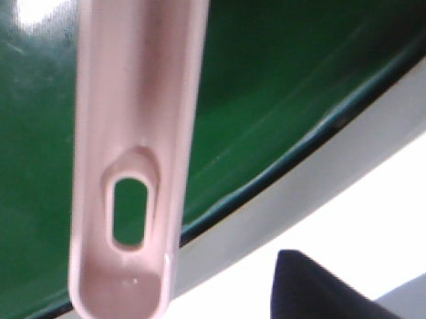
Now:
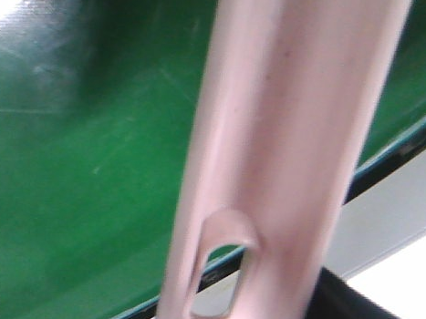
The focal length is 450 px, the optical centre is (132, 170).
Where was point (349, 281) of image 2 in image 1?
[279, 235]
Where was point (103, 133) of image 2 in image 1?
[70, 105]
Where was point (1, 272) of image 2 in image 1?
[0, 232]
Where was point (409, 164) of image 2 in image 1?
[338, 131]
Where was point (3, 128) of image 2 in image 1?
out of view
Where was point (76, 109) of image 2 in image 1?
[45, 84]
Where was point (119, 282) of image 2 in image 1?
hidden
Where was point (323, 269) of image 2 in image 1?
on the gripper
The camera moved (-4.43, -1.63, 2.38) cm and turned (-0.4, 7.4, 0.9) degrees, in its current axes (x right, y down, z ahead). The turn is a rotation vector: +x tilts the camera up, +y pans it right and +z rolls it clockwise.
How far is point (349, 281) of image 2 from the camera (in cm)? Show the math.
In image 1: (279, 235)
Lens distortion: small
Corrected for the turn = (279, 235) rotated by (0.4, -7.4, -0.9) degrees = (218, 228)
Parallax in x = 218 - 349 = -131 px
Pixels from centre = 218 - 132 = 86 px
Depth = (focal length * move right - pixels from centre * move ahead) / parallax = (450 * (-4.43) - 86 * 2.38) / (-131) = (-1993.5 - 204.68) / (-131) = -2198.18 / (-131) = 16.8 cm
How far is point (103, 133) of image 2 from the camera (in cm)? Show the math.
In image 1: (70, 105)
Lens distortion: small
Corrected for the turn = (70, 105) rotated by (0.4, -7.4, -0.9) degrees = (8, 101)
Parallax in x = 8 - 103 = -95 px
Pixels from centre = 8 - 132 = -124 px
Depth = (focal length * move right - pixels from centre * move ahead) / parallax = (450 * (-4.43) - (-124) * 2.38) / (-95) = (-1993.5 - (-295.12)) / (-95) = -1698.38 / (-95) = 17.9 cm
